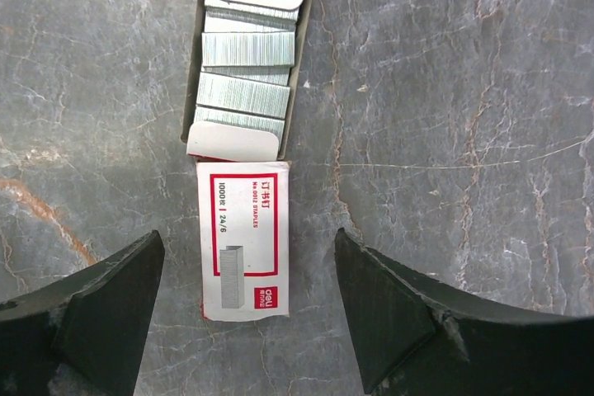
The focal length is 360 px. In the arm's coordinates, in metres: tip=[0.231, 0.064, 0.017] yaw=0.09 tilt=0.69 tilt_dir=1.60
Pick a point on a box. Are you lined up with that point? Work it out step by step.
Box: pixel (242, 189)
Where the gripper would land if it went straight down: (247, 239)
Error right in the image ≈ -0.002 m
Error up in the image ≈ 0.021 m
Image right, in the arm's axes = (cos(yaw), sin(yaw)) = (cos(0.09), sin(0.09)) = (0.996, 0.090)
Image up, in the arm's axes = (-sin(yaw), cos(yaw)) = (-0.090, 0.996)
Move = error right × image right + error up × image up = -0.002 × (0.996, 0.090) + 0.021 × (-0.090, 0.996) = (-0.004, 0.021) m
New position = tip + move = (0.231, 0.064) + (-0.004, 0.021) = (0.227, 0.085) m
Distance to move = √((-0.004)² + 0.021²) = 0.021 m
Lined up (within 0.02 m)? 0.021 ≥ 0.02, so no
